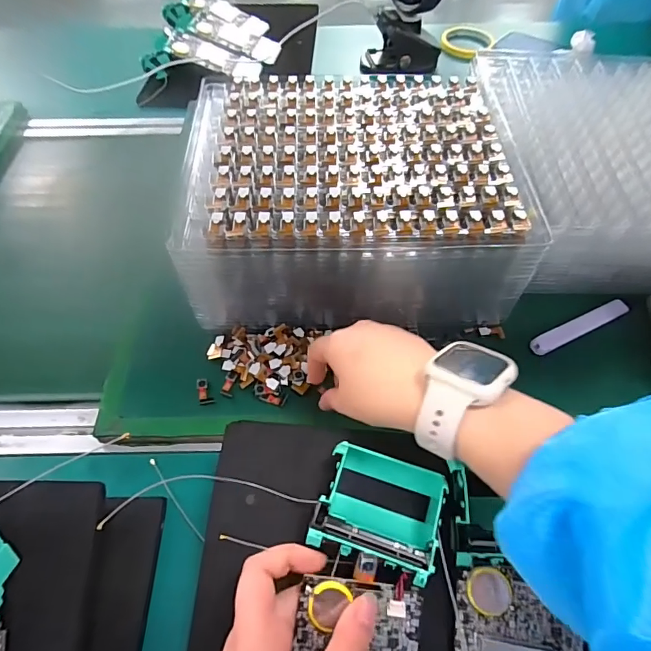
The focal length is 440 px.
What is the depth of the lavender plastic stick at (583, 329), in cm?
40.9
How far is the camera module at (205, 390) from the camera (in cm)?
37.9
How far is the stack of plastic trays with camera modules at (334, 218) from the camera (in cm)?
42.1
